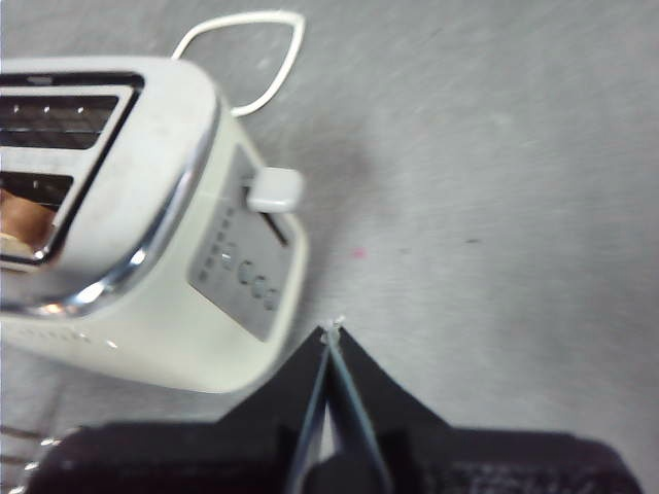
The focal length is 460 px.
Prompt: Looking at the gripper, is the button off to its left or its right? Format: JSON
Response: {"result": "left"}

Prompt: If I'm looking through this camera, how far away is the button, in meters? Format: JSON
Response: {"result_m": 0.260}

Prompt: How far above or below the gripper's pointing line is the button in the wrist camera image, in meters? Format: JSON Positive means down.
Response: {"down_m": -0.007}

